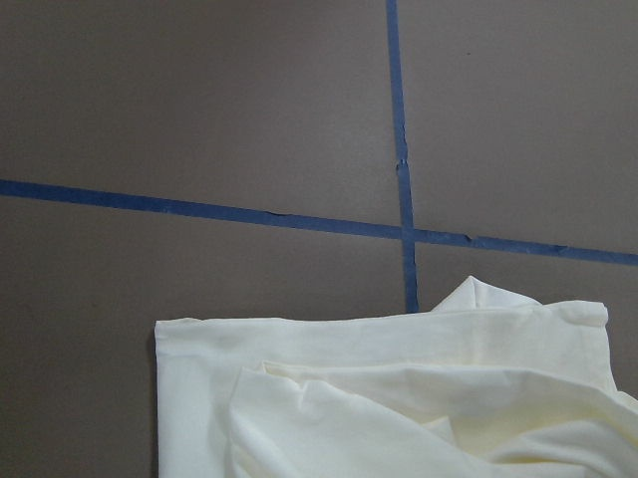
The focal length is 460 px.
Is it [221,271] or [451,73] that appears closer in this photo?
[221,271]

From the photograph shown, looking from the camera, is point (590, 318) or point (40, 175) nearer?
point (40, 175)

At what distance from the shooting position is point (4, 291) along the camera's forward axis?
25.5 cm

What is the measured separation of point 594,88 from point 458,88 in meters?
0.156

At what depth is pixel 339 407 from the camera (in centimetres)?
25.4

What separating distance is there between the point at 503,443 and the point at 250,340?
160mm

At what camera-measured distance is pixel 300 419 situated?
251 mm

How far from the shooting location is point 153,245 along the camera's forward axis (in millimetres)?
282

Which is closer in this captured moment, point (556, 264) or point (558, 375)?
point (558, 375)

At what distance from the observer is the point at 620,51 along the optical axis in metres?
0.482

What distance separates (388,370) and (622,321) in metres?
0.213

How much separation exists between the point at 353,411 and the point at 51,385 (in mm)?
162

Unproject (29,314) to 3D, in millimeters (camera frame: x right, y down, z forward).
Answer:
(-159, 40, 254)

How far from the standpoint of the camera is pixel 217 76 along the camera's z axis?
342mm

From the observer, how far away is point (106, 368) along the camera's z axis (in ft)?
0.835

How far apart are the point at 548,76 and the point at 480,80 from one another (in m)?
0.079

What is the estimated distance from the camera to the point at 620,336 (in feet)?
1.152

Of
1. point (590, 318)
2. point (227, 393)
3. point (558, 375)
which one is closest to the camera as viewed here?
point (227, 393)

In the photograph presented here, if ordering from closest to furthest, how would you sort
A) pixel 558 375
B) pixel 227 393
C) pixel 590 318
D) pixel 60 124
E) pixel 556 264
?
pixel 227 393
pixel 558 375
pixel 60 124
pixel 590 318
pixel 556 264

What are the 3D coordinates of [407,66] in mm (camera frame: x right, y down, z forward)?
(75, -150, 396)

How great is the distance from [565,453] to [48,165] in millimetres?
352

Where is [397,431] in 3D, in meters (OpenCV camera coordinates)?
(0.042, 0.104, 0.253)

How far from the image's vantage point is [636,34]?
0.501m
